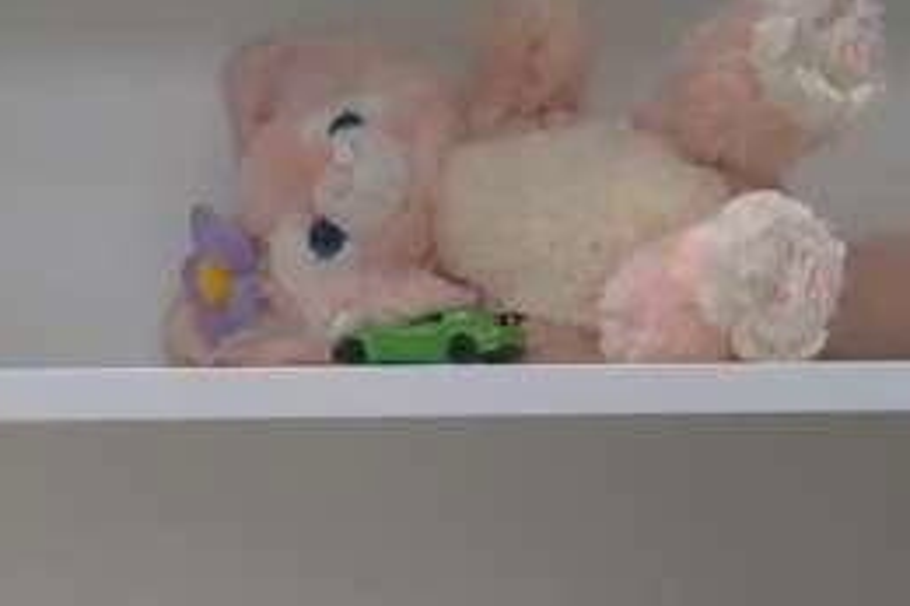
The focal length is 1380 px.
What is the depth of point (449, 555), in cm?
73.5
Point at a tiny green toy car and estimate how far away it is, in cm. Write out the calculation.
Pixel: (460, 334)
Edges: (344, 336), (523, 336)
Span in the image = 523 − 344 = 179 px
Physical span ≈ 7.4 cm
Distance from the camera = focal length × physical span / span in the image = 1380 × 7.4 / 179 = 57.1 cm
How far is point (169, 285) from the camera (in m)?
0.72
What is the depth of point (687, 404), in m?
0.49
